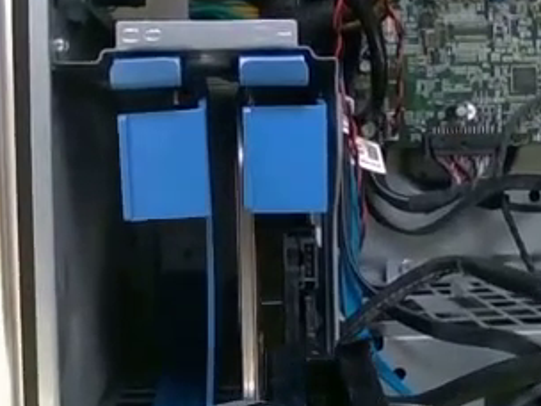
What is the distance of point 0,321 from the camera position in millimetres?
314

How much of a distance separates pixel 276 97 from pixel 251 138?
0.041 ft

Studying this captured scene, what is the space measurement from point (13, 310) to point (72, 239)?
0.154 meters

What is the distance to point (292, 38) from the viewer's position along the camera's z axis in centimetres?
17.1

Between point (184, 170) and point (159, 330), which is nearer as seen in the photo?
point (184, 170)

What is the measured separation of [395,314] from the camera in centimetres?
24.9

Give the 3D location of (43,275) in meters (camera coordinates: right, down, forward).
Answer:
(-0.051, 0.016, 0.158)

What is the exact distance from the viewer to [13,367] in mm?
316

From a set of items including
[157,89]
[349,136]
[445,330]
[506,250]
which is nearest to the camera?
[157,89]

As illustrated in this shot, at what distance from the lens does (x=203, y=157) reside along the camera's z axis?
0.563 feet

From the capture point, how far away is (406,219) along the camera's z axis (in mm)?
330

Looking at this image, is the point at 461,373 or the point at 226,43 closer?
the point at 226,43

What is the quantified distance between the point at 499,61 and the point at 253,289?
0.191 meters

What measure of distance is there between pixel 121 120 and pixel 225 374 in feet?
0.261

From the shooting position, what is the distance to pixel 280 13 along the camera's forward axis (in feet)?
0.821

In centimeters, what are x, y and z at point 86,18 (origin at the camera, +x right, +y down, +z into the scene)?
(-4.6, -4.6, 17.4)

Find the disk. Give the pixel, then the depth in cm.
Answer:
[287, 166], 17.2 cm

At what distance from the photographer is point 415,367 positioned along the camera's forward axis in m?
0.239
